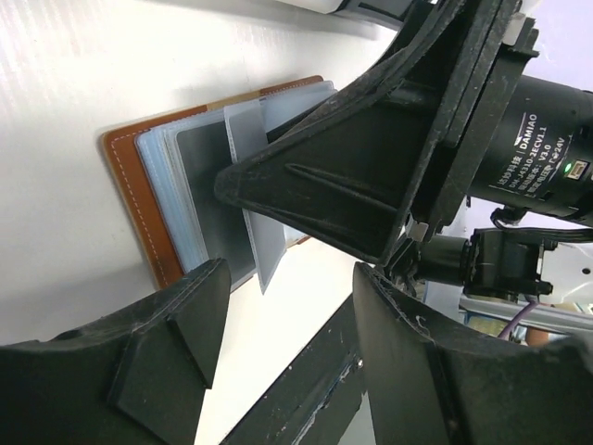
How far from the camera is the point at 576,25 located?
1.718ft

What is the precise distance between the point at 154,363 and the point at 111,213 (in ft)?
0.324

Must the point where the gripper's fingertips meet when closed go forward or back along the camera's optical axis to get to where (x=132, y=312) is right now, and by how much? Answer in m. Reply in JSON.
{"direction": "back", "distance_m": 0.062}

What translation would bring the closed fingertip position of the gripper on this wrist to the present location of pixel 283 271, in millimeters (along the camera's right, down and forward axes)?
(-8, 16, 107)

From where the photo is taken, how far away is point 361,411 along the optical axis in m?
0.393

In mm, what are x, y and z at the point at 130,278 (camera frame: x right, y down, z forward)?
(-78, 24, 164)

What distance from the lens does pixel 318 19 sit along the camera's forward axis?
0.854ft

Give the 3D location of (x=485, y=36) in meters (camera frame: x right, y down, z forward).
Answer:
(0.057, -0.058, 0.111)

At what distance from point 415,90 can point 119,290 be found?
5.77 inches

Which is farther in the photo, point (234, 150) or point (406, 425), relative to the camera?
point (234, 150)

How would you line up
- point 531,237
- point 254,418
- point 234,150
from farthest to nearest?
point 531,237 → point 254,418 → point 234,150

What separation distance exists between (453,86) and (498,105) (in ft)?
0.087

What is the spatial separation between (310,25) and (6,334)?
24.7 centimetres

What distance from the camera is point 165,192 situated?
0.559ft

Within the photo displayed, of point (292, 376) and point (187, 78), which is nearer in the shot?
point (187, 78)

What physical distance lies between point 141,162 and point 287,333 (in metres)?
0.165

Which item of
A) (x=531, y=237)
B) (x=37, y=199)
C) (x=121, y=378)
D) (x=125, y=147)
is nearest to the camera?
(x=121, y=378)

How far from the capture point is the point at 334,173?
0.485ft

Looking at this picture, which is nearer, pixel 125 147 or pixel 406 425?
pixel 406 425

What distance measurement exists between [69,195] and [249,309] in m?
0.127

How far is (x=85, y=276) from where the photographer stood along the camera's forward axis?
0.148 metres

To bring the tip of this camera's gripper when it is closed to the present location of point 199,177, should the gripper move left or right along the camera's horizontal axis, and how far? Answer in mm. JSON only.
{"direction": "left", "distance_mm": 46}

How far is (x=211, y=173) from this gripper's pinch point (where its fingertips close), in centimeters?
7.0

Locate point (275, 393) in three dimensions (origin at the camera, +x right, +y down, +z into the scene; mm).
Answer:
(-18, 123, 265)

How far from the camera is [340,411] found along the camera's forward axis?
351mm

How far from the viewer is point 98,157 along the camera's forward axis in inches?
5.81

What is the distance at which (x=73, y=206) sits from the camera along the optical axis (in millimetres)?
142
